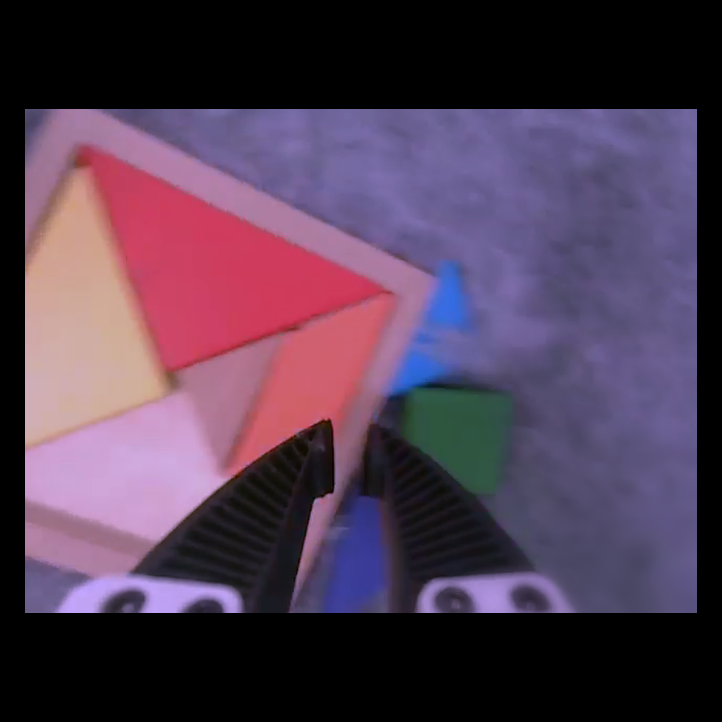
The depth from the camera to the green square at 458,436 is 0.16 m.
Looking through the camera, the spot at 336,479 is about 0.15 m away.
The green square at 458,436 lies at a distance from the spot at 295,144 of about 0.11 m.
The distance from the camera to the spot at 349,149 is 0.16 m.
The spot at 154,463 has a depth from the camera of 0.15 m.
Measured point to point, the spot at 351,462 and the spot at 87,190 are 0.11 m apart.
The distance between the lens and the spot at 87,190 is 0.14 m.
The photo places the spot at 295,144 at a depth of 0.15 m.
